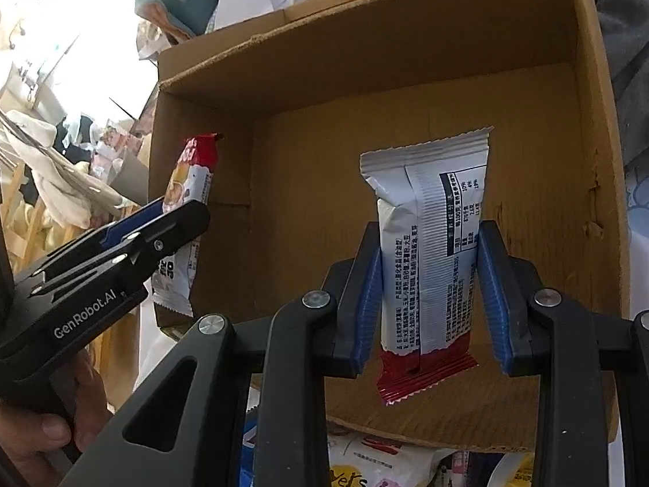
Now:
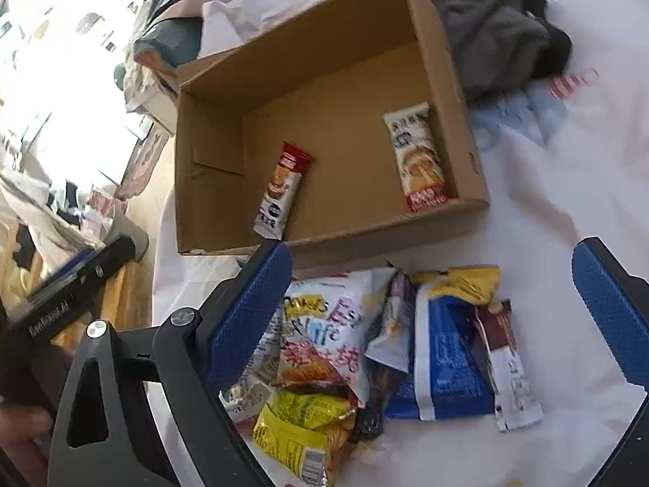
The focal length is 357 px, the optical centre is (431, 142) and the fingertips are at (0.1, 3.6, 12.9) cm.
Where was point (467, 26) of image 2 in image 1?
[615, 63]
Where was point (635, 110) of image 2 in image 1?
out of view
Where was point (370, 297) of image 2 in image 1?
[424, 484]
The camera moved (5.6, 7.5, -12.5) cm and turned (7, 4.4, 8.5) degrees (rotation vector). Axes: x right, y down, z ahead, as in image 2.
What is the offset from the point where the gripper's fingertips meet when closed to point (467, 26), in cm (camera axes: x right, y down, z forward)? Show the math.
In image 1: (615, 63)
Lens distortion: too large to triangulate
Estimated depth ≈ 33.5 cm
Right of the camera ≈ 3.6 cm
Down from the camera ≈ -11.3 cm
From the fingertips = (right, down, depth) - fingertips = (3.6, -11.3, 33.5) - (0.1, 3.6, 12.9) = (3.5, -14.9, 20.6) cm
Between the fingers? no
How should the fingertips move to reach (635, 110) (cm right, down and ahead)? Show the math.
In image 1: out of view, so can't triangulate
Estimated depth ≈ 26.5 cm
Right of the camera ≈ 17.3 cm
Down from the camera ≈ -2.7 cm
From the fingertips = (right, down, depth) - fingertips = (17.3, -2.7, 26.5) - (0.1, 3.6, 12.9) = (17.2, -6.3, 13.6) cm
Between the fingers? no
